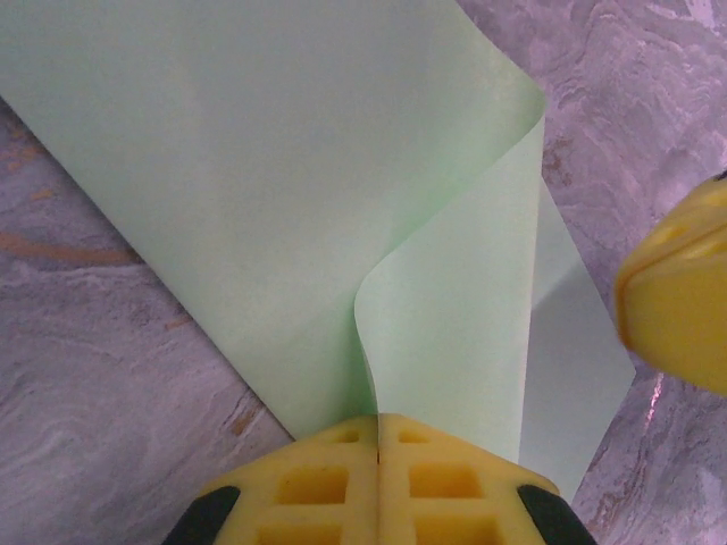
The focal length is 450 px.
**Question:** Camera distance of the surface at (310,414)? Roughly is fine. Write numbers in words.
**Answer:** three inches

**Question:** Camera distance of the surface at (282,215)? Roughly is fine. Write numbers in words.
**Answer:** three inches

**Question:** Camera distance of the green sheet at (260,170)? Roughly is fine. Write numbers in words.
**Answer:** three inches

